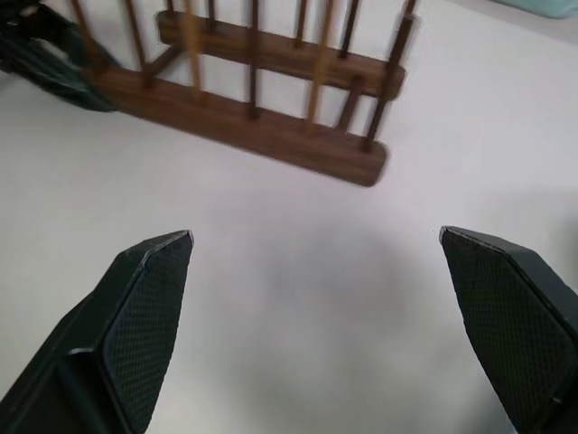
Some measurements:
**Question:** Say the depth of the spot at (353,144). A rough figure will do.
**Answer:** 227 millimetres

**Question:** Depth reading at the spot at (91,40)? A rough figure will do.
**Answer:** 237 millimetres

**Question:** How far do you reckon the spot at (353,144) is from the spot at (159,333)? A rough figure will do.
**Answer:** 180 millimetres

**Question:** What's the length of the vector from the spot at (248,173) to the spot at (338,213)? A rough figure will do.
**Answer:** 65 millimetres

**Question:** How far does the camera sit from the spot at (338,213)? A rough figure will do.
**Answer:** 223 millimetres

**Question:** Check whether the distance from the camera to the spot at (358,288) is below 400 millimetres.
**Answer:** yes

